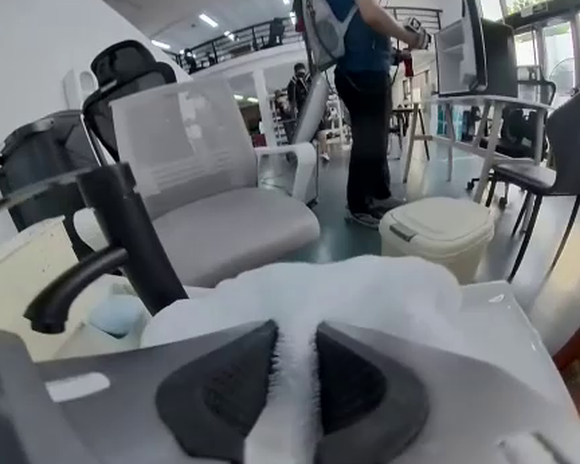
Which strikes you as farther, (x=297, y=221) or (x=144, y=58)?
(x=144, y=58)

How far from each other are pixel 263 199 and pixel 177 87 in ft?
1.801

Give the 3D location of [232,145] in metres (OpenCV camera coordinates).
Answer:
(-0.214, -0.321, 0.699)

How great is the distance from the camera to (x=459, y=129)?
3.578 m

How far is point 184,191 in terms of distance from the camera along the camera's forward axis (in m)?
0.687

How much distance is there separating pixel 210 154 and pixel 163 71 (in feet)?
1.326

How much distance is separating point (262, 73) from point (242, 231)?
5959 mm

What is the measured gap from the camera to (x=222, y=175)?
2.393ft

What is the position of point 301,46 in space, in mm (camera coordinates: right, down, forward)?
(274, -4709, 3963)

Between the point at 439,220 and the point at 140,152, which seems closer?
the point at 439,220

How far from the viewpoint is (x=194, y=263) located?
0.388 meters

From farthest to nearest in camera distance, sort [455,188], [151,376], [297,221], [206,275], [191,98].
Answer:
[455,188]
[191,98]
[297,221]
[206,275]
[151,376]

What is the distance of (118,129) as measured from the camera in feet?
1.693

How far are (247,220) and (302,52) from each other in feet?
18.897

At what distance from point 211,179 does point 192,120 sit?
231 mm

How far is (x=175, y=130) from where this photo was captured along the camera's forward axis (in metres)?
0.616

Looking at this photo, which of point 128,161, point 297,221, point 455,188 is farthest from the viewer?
point 455,188

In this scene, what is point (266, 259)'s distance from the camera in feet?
1.407

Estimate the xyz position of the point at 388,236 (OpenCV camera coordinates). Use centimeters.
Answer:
(22.3, 1.2, 43.1)

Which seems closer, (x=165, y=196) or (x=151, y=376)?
(x=151, y=376)

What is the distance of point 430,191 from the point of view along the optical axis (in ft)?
5.078

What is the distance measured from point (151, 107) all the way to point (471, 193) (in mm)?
2184

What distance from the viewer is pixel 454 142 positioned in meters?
1.188
